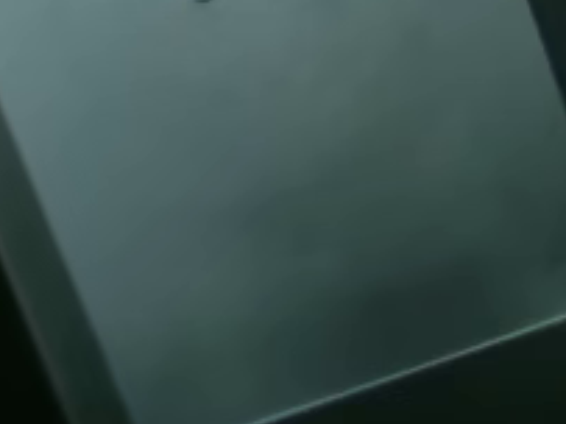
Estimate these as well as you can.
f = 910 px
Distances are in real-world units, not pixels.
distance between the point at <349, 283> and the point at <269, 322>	2.6 cm
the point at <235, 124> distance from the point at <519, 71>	8.1 cm
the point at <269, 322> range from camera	26.9 cm
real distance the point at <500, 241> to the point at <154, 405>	11.2 cm
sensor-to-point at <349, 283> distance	26.5 cm
